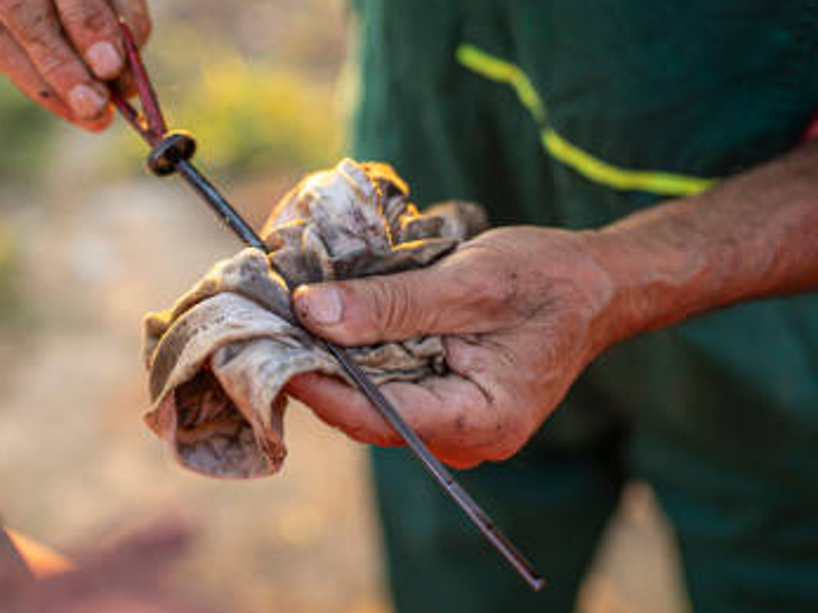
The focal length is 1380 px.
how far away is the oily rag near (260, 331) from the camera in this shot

68.8 centimetres

